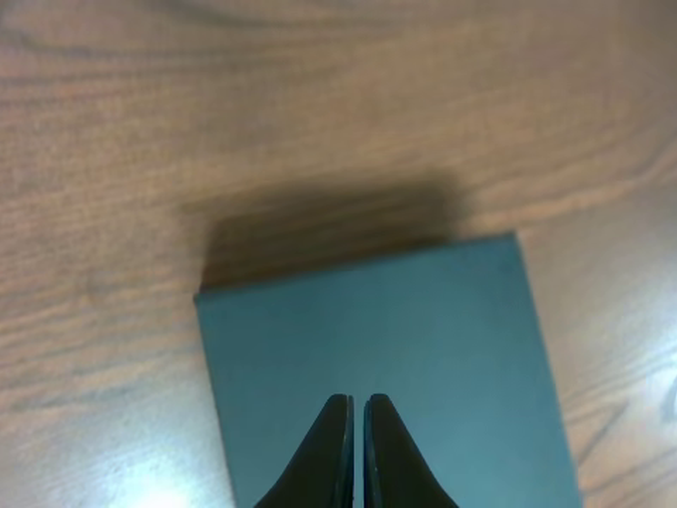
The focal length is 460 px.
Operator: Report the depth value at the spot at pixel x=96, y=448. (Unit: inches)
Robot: 11.9 inches
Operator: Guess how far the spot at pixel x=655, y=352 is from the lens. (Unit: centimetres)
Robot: 42.1 centimetres
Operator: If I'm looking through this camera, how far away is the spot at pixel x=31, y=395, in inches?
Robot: 11.6 inches
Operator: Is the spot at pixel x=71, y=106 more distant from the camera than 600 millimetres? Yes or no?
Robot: no
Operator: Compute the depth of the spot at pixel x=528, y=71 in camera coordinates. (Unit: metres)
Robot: 0.399 metres
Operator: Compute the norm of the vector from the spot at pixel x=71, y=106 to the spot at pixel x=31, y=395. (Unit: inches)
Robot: 7.4 inches
